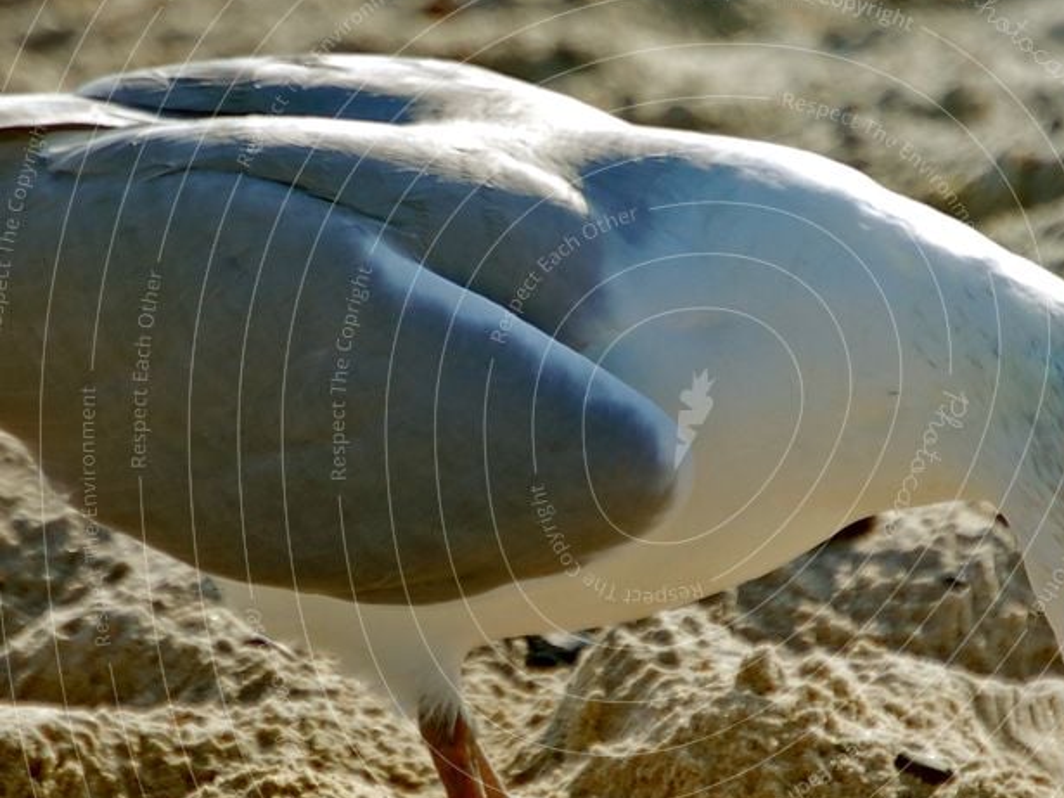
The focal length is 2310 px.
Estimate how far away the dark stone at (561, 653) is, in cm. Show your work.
Endpoints: (524, 643), (590, 642)
Actual size ≈ 13.8 cm
Size in the image = √((590 − 524)² + (643 − 642)²) = 66 px
Distance = focal length × actual size / size in the image = 2310 × 13.8 / 66 = 483.0 cm
